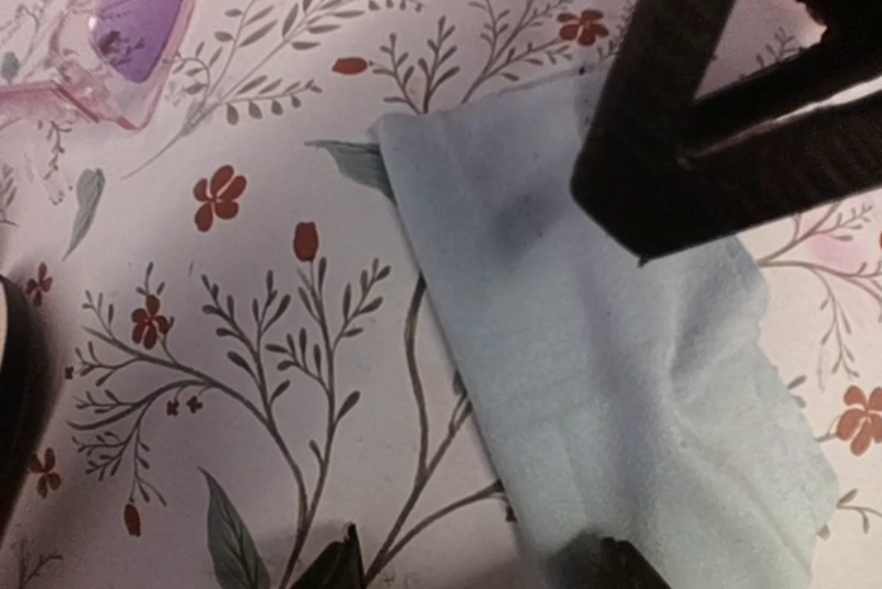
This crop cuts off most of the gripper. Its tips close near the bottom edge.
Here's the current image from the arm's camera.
If I want the fingers aimed exactly at the light blue cloth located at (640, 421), how do I shift them without going forward?
A: 3.3 centimetres right; 2.3 centimetres down
B: 3.3 centimetres right; 2.3 centimetres up
C: 3.3 centimetres left; 2.3 centimetres down
D: 3.3 centimetres left; 2.3 centimetres up
B
How far forward must the end effector still travel before its fingertips come level with the light blue cloth? In cm, please.
1.9 centimetres
